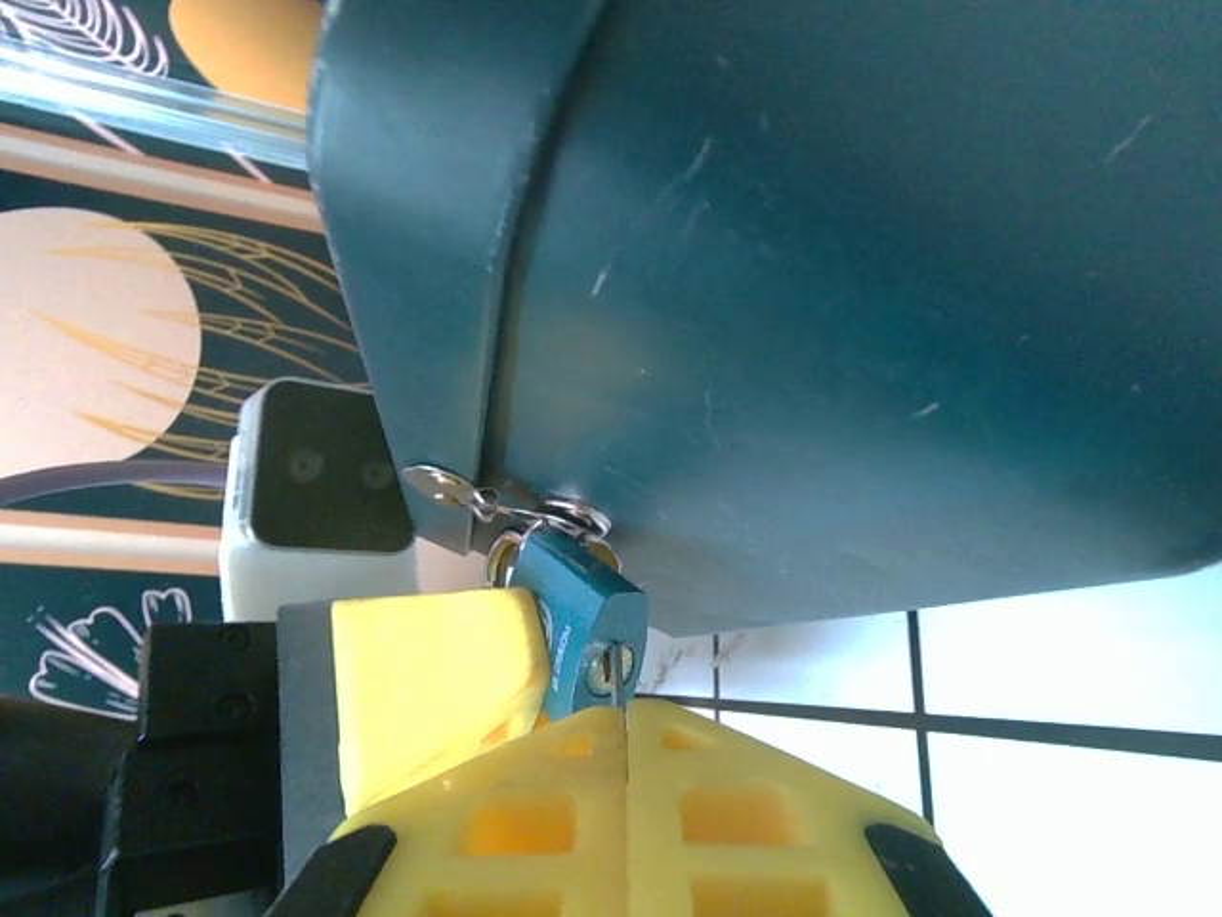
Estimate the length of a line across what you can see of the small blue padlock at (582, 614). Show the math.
Actual span ≈ 1.7 cm
Endpoints: (544, 624), (646, 599)
Apparent span = √((646 − 544)² + (624 − 599)²) = 105 px
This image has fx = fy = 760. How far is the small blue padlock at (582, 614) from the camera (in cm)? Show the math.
Depth = focal length × actual span ÷ apparent span = 760 × 1.7 ÷ 105 = 12.3 cm
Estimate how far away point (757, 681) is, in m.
0.241
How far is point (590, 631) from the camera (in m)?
0.112
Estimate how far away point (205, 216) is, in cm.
72.0
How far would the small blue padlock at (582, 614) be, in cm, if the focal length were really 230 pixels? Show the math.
Depth = focal length × actual span ÷ apparent span = 230 × 1.7 ÷ 105 = 3.7 cm
